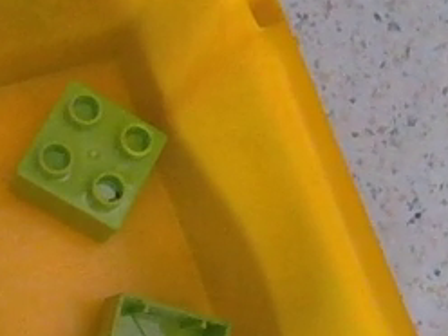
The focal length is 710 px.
In an upside-down mirrored copy of this picture, flipped only top to bottom, which half holds the green lego at (85, 167): right or left? -> Left
Rotate the picture 90 degrees anticlockwise: which edge, top or bottom, is the green lego at (85, 167) now closer to? -> Bottom
